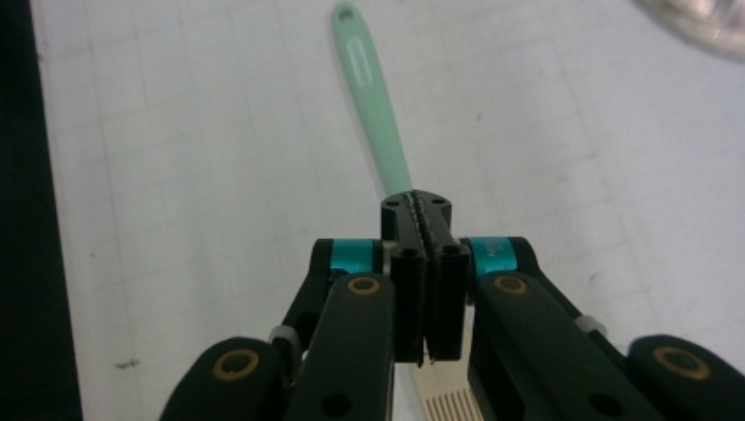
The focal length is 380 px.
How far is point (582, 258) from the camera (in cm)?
15.7
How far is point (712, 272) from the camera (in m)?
0.153
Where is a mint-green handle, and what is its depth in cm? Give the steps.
Location: (355, 48)
Opposite edges: (356, 102), (388, 92)
Size in pixels = √((388 − 356)² + (102 − 92)²) = 34 px
Actual size ≈ 1.5 cm
Distance = focal length × actual size / size in pixels = 380 × 1.5 / 34 = 16.8 cm
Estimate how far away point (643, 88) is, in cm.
16.7
